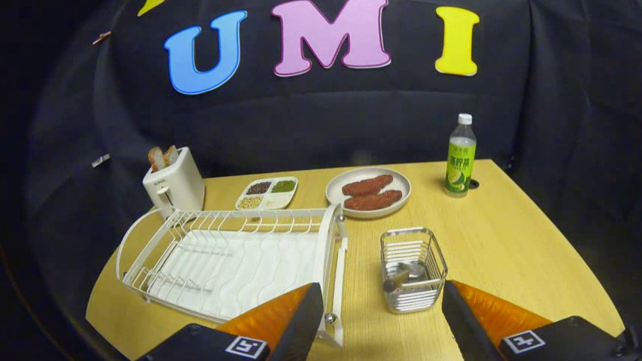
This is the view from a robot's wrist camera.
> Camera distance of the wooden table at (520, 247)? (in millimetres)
310 mm
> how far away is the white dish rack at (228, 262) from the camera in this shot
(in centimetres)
42.1 cm
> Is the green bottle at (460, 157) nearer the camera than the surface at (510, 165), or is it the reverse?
the green bottle at (460, 157)
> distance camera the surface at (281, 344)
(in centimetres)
7.7 cm
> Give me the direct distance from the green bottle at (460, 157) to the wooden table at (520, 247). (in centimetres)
24.6 cm
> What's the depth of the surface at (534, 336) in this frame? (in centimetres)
4.2 cm
